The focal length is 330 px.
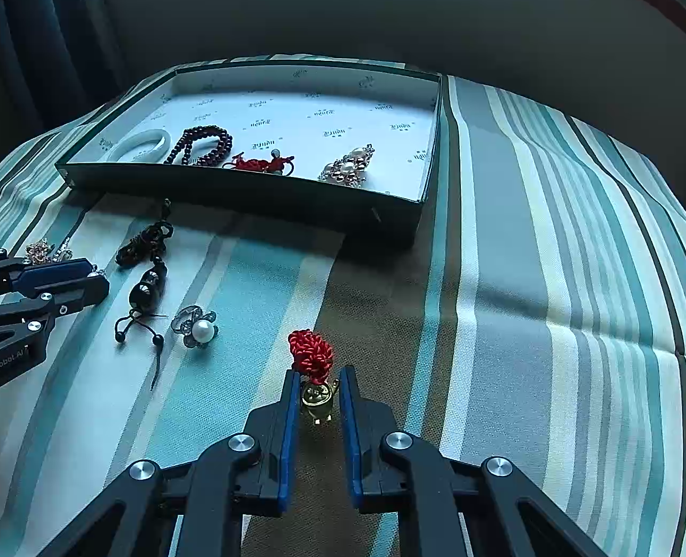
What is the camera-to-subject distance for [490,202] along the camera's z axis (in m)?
0.21

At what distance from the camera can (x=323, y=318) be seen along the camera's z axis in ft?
0.52

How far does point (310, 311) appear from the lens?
160 mm

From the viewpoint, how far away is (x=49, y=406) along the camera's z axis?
120 mm

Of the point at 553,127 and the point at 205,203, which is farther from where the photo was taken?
the point at 553,127

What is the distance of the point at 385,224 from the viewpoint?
17.3cm

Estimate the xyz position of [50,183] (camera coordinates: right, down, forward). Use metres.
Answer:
(-0.335, -0.120, 0.251)

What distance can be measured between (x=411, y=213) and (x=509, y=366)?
9.1 cm

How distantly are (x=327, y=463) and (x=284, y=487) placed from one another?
0.06 meters

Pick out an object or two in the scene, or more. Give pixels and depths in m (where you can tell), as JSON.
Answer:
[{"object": "red knotted cord", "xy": [311, 349]}, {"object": "paper-lined tray", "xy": [258, 198], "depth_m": 0.185}, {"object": "small brass charm", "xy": [318, 398], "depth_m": 0.112}]

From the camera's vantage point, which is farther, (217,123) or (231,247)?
(217,123)

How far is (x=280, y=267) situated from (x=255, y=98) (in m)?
0.24

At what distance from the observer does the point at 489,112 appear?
0.34 m

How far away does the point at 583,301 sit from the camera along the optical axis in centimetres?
16.3

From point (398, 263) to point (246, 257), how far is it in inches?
3.34

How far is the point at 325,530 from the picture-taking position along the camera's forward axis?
0.330ft

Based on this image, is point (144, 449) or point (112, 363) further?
point (112, 363)

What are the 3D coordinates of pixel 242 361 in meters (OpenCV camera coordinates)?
(-0.047, 0.039, 0.144)
